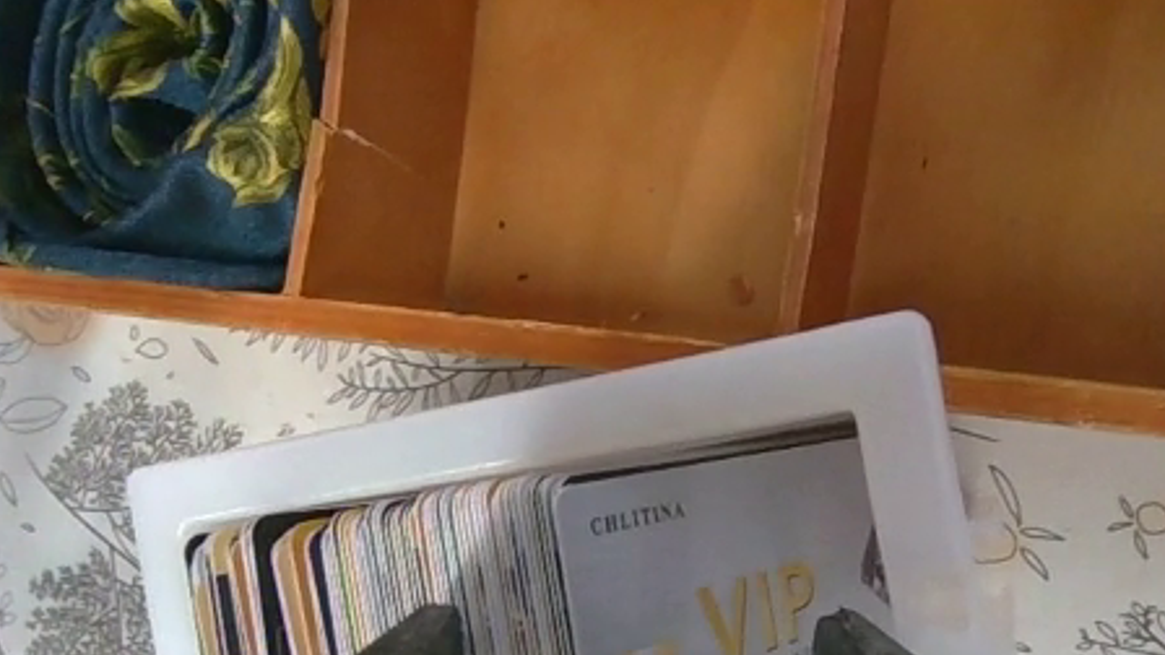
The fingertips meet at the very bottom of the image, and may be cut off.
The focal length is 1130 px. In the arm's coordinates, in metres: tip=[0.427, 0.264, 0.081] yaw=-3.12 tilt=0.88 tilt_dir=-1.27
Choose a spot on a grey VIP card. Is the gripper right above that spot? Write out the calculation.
Grey VIP card: pixel (713, 640)
Going straight down, the gripper lands at: (636, 634)
Gap right in the picture ~ 0.010 m
Gap up in the picture ~ -0.001 m
Picture right, in the arm's axes = (cos(yaw), sin(yaw)) = (cos(-3.12), sin(-3.12)) = (-1.000, -0.022)
Picture up, in the arm's axes = (-sin(yaw), cos(yaw)) = (0.022, -1.000)
Move = gap right * picture right + gap up * picture up = 0.010 * (-1.000, -0.022) + (-0.001) * (0.022, -1.000) = (-0.010, 0.001) m
New position = tip + move = (0.427, 0.264) + (-0.010, 0.001) = (0.417, 0.265) m
Length of the move = sqrt((-0.010)**2 + 0.001**2) = 0.010 m
Lined up (within 0.02 m)? 0.010 < 0.02, so yes
